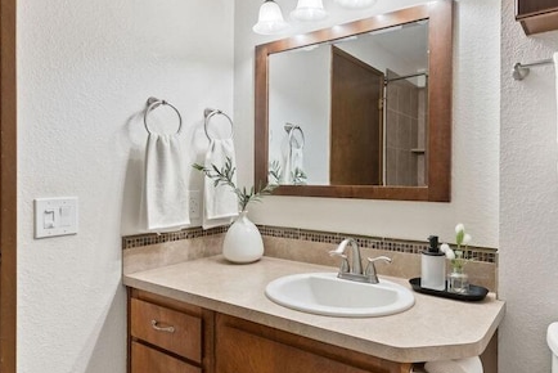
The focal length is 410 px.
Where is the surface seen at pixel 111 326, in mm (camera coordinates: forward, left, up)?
(1551, 610, -510)

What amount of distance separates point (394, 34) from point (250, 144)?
833 mm

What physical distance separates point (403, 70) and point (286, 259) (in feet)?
3.09

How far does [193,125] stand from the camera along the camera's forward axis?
71.3 inches

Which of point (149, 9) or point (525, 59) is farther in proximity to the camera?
point (149, 9)

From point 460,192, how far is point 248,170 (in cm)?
100

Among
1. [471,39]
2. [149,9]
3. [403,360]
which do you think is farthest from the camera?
[149,9]

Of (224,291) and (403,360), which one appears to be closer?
(403,360)

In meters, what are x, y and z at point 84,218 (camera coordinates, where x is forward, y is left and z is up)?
(1.46, 0.67, -0.11)

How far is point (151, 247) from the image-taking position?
5.44ft

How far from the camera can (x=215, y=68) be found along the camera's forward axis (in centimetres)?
191

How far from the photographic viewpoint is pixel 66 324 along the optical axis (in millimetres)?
1428

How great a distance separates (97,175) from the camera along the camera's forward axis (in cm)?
148

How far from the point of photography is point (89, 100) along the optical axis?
146cm

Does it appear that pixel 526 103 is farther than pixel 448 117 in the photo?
No

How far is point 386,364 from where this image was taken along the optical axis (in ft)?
3.00

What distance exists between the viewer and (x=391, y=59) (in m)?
1.48

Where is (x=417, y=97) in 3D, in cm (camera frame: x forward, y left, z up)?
(142, -50, 32)

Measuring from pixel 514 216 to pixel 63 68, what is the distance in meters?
1.50

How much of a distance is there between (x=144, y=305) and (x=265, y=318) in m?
0.61

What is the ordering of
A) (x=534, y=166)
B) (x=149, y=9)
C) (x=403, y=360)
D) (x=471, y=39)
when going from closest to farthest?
(x=403, y=360) < (x=534, y=166) < (x=471, y=39) < (x=149, y=9)

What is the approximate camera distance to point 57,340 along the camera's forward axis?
141 centimetres

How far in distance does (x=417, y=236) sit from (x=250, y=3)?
51.7 inches
